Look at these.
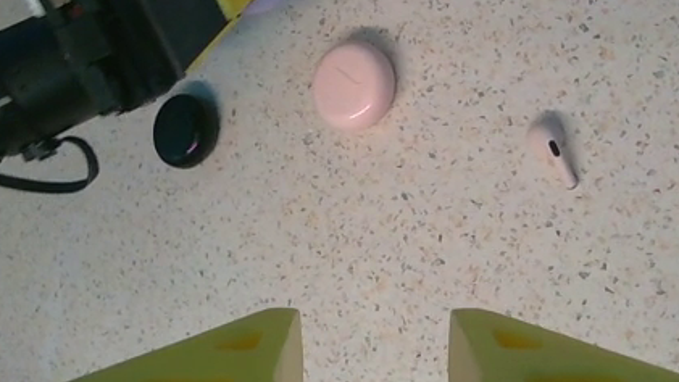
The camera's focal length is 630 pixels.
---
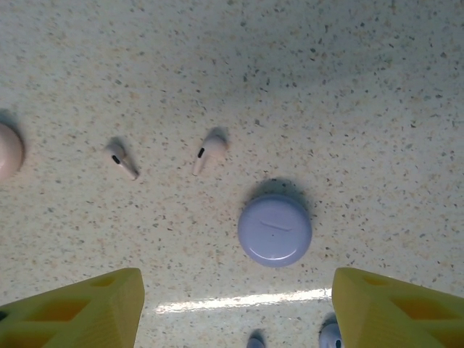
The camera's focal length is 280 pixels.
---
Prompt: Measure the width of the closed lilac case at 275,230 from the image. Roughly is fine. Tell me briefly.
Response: Looks like 5 cm.

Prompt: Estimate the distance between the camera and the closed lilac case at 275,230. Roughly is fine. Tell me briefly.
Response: It's about 18 cm away.

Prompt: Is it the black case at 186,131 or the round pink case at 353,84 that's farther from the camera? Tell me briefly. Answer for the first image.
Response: The more distant is the black case.

